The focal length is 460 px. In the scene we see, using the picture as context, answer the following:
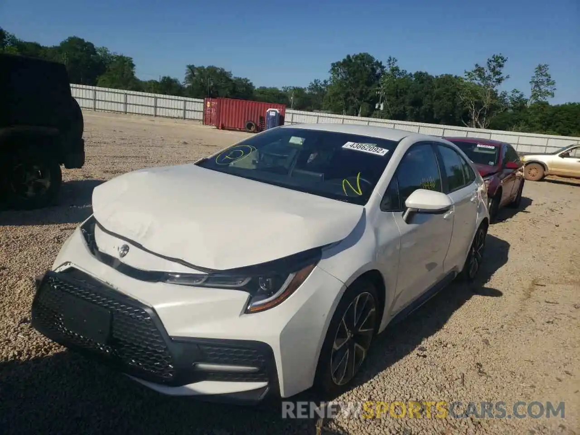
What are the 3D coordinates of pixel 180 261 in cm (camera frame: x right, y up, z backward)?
(-55, -22, -230)

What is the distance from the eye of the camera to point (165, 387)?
2.24 meters

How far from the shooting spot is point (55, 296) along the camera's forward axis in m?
2.49

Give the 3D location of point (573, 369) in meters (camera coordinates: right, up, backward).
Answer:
(2.20, -1.18, -3.59)

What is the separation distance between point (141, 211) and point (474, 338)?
9.69 ft

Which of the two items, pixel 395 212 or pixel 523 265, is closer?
pixel 395 212

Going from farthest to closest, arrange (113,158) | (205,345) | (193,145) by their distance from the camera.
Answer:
(193,145), (113,158), (205,345)

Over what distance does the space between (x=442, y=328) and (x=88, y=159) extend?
9.29m

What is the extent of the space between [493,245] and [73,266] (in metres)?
6.36

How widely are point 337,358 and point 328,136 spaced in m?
1.88

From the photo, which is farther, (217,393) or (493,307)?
(493,307)

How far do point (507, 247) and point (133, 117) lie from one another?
107 ft

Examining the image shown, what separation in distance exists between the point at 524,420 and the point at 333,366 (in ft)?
4.29

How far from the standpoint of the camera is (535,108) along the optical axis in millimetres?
52438

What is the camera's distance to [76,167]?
21.9ft

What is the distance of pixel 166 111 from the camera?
39.2 m

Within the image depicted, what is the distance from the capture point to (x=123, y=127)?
22469mm

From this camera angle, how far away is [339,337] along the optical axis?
8.74 ft

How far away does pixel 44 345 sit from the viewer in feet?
9.99

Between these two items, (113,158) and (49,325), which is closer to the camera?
(49,325)

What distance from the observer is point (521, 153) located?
64.7 feet

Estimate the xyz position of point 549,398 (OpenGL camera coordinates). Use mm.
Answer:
(1773, -1232, -3158)

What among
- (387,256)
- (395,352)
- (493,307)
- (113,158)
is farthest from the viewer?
(113,158)
